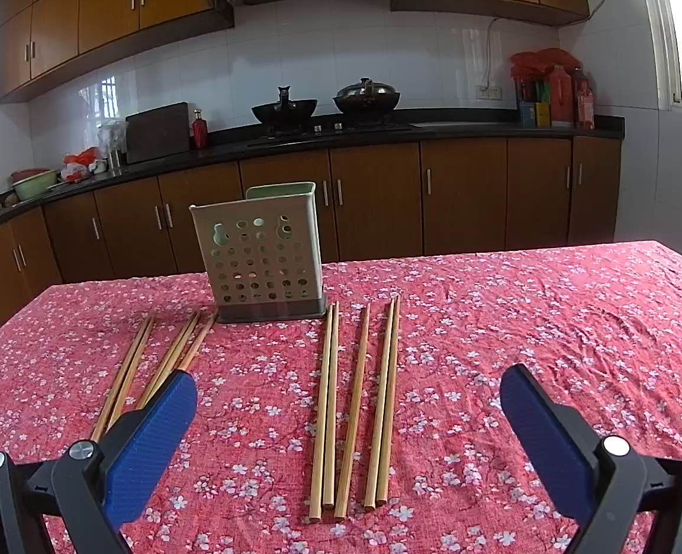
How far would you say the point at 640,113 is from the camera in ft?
4.034

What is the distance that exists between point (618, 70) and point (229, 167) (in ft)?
6.729

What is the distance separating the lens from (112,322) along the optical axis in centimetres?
43.9

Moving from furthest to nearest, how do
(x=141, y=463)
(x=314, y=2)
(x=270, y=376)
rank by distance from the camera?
(x=314, y=2), (x=270, y=376), (x=141, y=463)

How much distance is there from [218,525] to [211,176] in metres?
1.470

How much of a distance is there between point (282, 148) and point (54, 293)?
1085 millimetres

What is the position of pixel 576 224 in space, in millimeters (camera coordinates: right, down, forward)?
(1229, -266, 1607)

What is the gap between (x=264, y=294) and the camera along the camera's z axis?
0.407 m

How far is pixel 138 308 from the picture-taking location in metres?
0.473

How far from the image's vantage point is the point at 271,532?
0.181 meters

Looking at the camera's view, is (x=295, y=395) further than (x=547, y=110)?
No

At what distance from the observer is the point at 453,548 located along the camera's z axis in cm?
16.0

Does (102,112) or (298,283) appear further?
(102,112)

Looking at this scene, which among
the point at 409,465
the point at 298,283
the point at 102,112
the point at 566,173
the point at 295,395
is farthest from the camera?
the point at 102,112

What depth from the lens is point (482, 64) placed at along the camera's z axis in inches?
70.35

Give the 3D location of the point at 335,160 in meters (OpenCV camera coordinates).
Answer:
(-0.024, -0.481, 1.453)

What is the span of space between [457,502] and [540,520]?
0.056 m

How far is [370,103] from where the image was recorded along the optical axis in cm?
154.0

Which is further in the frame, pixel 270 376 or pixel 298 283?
pixel 298 283

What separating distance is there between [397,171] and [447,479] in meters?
1.412

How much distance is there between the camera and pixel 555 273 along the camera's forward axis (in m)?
0.460

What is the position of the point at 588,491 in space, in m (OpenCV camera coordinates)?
(0.051, 0.046, 0.054)

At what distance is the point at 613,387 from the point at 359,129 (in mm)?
1503
